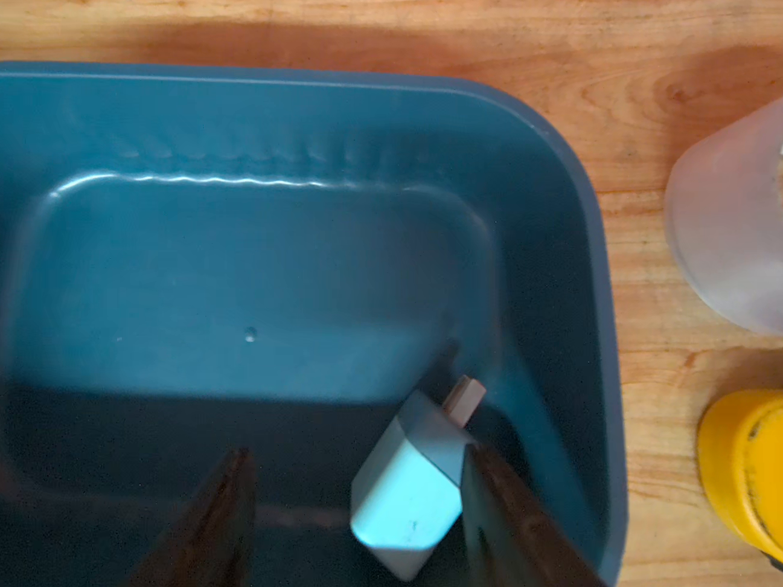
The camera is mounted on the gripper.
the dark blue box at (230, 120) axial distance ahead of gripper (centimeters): 9.4
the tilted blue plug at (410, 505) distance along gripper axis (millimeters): 18
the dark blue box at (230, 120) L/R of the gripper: left
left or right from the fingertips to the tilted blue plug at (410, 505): right
